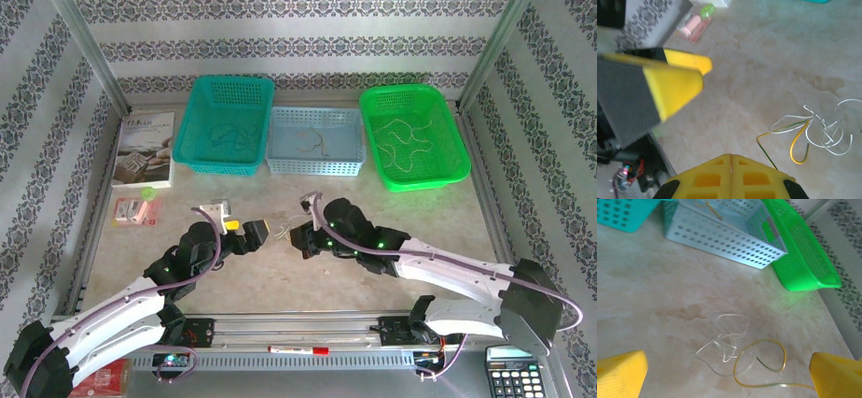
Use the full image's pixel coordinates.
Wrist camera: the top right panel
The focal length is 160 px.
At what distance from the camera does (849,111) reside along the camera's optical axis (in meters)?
0.207

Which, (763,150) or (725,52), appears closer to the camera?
(763,150)

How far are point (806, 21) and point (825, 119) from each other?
0.606 ft

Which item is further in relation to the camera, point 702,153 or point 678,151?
point 678,151

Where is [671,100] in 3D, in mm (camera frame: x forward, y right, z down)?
(101, -36, 0)

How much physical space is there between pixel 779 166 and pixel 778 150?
2.2 cm

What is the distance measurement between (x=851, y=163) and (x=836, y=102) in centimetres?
7.7

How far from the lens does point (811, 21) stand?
28.8cm

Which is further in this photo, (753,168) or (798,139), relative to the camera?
(798,139)

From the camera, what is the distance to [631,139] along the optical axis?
103 millimetres

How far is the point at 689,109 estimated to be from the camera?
14.29 inches

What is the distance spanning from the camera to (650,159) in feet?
1.169

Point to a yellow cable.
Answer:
[791, 150]

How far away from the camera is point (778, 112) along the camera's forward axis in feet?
0.837

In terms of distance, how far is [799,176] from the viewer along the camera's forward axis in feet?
0.682

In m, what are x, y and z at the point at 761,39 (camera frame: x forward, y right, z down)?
(0.333, 0.066, -0.127)

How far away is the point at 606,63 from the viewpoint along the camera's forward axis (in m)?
0.088

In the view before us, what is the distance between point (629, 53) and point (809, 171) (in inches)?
9.76
